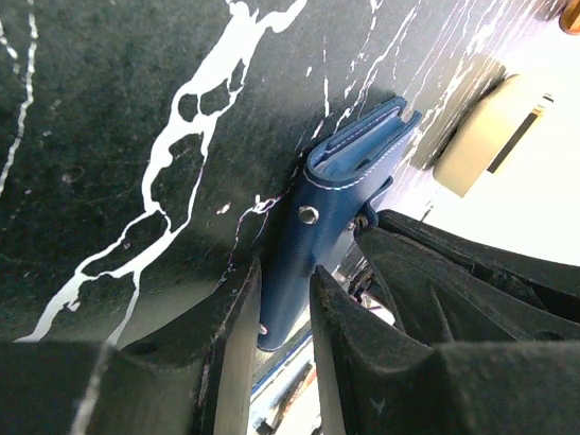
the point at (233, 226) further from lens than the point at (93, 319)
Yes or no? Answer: Yes.
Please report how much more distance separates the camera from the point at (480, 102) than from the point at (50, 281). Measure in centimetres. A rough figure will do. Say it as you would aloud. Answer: Thirty-two centimetres.
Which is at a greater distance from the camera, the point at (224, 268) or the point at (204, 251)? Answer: The point at (224, 268).
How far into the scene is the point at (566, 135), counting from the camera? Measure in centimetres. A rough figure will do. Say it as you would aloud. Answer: Sixty-eight centimetres.
